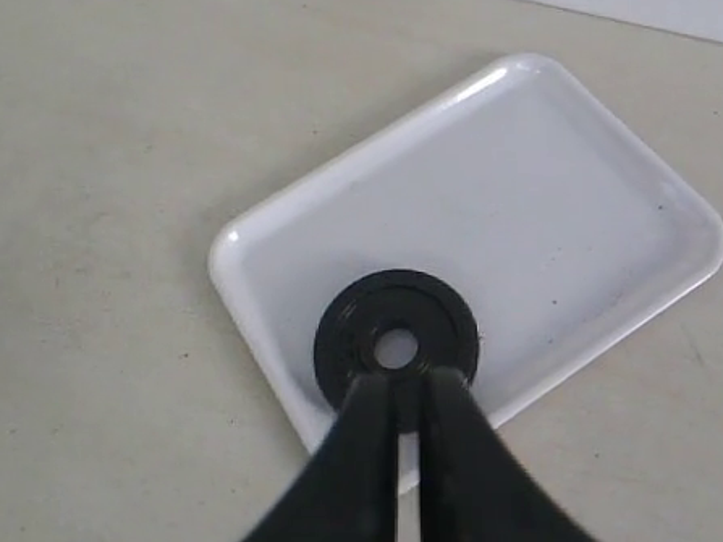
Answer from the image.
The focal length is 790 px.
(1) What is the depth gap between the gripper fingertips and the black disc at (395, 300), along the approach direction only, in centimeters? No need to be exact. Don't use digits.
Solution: thirty-two centimetres
